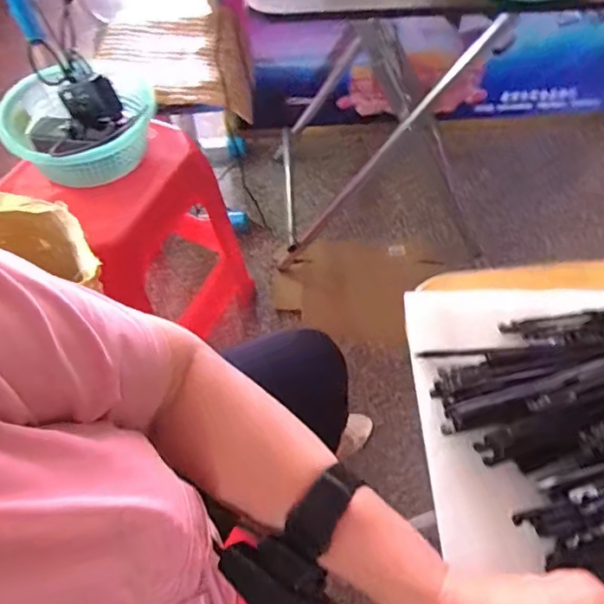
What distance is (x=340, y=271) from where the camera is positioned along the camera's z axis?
52.79 inches

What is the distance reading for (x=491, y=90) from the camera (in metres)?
1.543

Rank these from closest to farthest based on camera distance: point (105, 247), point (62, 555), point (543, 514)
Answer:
point (62, 555), point (543, 514), point (105, 247)

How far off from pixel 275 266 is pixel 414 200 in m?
0.446

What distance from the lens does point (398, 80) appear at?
58.15 inches

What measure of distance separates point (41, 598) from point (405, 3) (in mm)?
824

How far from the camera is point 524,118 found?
1.613m

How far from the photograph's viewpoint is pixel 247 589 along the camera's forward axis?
30.4cm

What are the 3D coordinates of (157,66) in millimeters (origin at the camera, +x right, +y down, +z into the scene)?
(-314, -509, 1155)

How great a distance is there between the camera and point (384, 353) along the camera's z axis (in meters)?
1.214

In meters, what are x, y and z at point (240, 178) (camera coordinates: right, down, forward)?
(-0.165, -0.331, 1.440)

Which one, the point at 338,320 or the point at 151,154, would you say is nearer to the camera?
the point at 151,154

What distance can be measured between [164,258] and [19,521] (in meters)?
1.206

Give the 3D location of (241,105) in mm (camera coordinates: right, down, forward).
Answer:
(-126, -410, 1122)

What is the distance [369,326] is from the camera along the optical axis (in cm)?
124.9

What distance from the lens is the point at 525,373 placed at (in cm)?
38.5

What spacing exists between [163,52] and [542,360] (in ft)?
3.539

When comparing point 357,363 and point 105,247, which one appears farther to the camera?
point 357,363

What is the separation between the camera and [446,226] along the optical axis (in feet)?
4.842

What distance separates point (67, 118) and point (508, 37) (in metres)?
1.100

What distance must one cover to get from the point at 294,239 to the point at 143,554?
3.610ft

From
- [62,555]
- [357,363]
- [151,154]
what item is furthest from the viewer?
[357,363]

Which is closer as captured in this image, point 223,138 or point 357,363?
point 357,363
